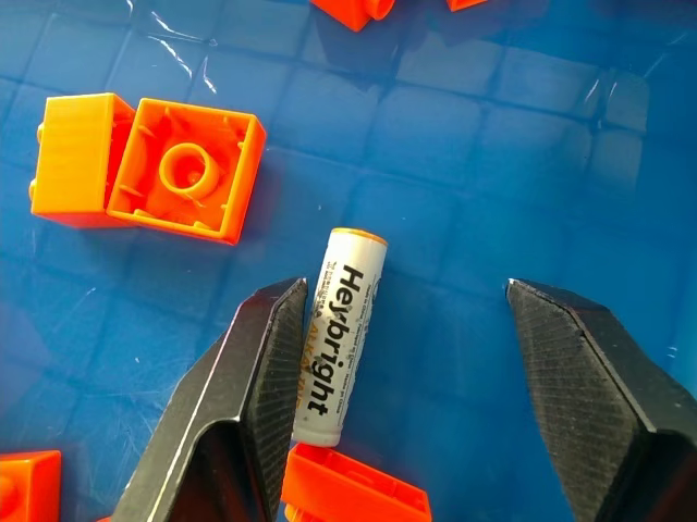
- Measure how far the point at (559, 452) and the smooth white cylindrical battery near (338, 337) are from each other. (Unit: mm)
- about 49 millimeters
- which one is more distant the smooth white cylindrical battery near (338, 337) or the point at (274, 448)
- the smooth white cylindrical battery near (338, 337)
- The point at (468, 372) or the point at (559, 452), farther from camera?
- the point at (468, 372)
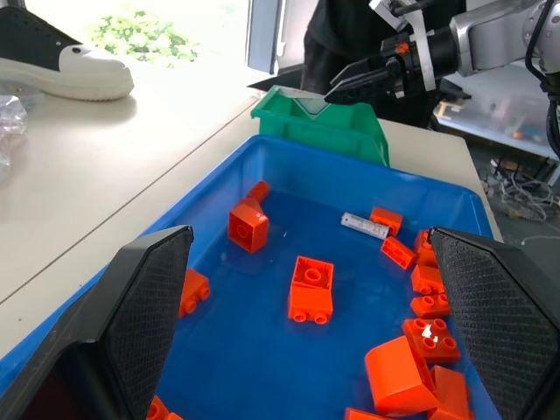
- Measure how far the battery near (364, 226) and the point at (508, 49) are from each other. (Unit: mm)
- about 216 millimeters
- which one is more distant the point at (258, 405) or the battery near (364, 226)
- the battery near (364, 226)
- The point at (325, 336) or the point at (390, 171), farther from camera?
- the point at (390, 171)
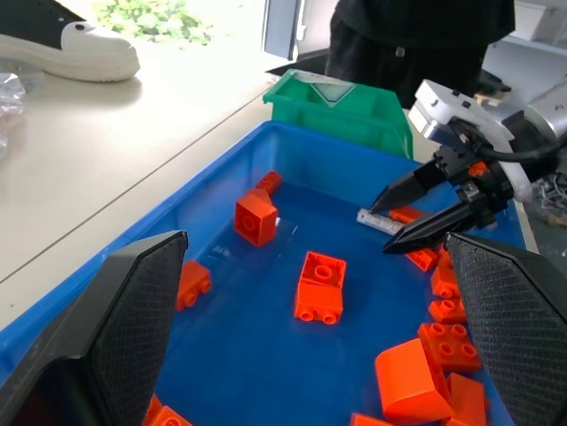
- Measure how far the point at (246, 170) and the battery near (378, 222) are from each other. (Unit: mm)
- about 124 millimeters
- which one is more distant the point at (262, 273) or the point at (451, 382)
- the point at (262, 273)
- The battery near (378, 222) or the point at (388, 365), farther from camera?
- the battery near (378, 222)
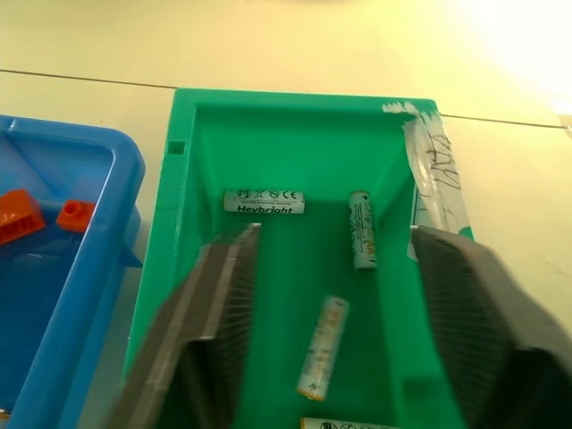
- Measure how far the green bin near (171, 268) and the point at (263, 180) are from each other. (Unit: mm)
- about 102 millimeters
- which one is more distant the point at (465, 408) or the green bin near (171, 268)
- the green bin near (171, 268)
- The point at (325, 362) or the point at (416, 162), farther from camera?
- the point at (325, 362)
